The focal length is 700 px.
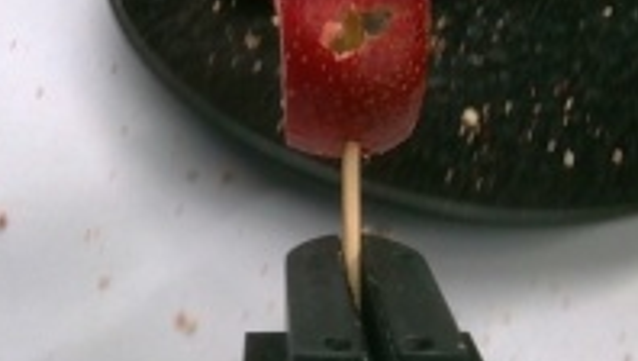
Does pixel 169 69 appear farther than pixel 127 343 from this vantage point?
Yes

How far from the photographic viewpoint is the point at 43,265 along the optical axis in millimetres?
162

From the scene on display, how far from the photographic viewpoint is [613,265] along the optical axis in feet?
0.62

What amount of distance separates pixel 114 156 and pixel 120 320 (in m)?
0.05

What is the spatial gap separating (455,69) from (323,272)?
145 mm

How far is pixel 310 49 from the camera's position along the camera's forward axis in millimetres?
83

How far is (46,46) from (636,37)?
0.19m

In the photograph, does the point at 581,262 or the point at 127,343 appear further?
the point at 581,262

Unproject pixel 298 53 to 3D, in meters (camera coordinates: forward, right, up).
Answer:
(0.083, -0.003, 0.015)

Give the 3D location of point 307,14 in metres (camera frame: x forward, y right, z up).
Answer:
(0.082, -0.001, 0.019)

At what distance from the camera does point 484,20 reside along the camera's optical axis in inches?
9.51

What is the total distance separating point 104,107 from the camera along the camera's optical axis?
20.1 cm

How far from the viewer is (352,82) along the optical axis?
0.08 m

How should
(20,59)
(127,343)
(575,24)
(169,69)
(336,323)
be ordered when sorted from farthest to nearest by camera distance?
1. (575,24)
2. (20,59)
3. (169,69)
4. (127,343)
5. (336,323)

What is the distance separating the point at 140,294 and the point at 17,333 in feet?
0.09

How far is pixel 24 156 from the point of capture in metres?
0.18

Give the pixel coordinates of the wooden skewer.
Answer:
[352, 198]

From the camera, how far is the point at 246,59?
20.1cm
